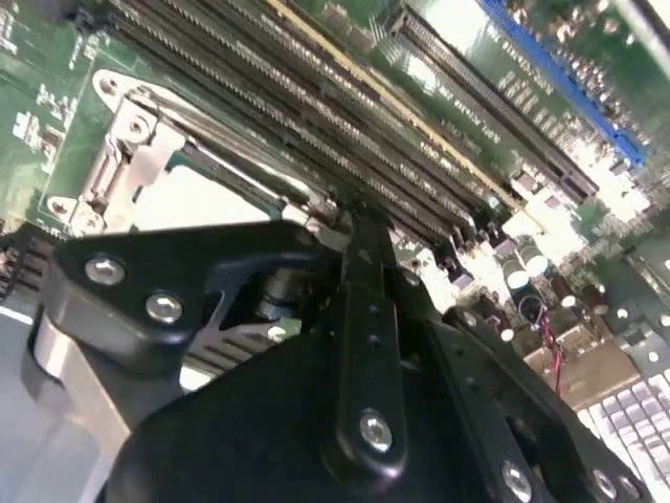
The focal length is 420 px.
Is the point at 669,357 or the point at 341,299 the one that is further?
the point at 669,357

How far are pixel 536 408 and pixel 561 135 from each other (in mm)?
91

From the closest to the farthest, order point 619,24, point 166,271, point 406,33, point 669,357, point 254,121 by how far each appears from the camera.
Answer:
point 619,24
point 166,271
point 406,33
point 254,121
point 669,357

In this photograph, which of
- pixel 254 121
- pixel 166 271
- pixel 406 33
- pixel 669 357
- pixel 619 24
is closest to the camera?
pixel 619 24

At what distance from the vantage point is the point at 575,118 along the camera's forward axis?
133 millimetres

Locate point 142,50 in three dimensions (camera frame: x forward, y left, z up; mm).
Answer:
(120, 56, 58)

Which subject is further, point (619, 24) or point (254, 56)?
point (254, 56)

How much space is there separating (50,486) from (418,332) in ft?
0.51

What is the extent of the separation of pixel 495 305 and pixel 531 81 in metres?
0.10

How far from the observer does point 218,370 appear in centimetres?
21.3

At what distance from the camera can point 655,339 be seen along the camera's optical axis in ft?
0.52

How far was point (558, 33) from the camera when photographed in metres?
0.07

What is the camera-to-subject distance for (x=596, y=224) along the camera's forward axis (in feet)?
0.52

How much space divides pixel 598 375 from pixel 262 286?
5.92 inches

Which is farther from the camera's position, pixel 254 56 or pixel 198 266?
pixel 254 56

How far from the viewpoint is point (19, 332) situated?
180mm

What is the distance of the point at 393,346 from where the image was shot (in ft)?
0.28

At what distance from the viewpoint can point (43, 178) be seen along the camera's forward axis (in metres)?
0.15

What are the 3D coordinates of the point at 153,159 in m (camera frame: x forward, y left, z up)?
(0.137, 0.059, 0.030)

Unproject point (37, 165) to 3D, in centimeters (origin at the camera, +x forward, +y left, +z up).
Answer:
(14.6, 10.5, 3.0)

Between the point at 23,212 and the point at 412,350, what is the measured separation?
156 millimetres

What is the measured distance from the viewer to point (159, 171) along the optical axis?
13.9 cm

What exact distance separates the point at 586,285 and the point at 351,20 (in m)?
0.14
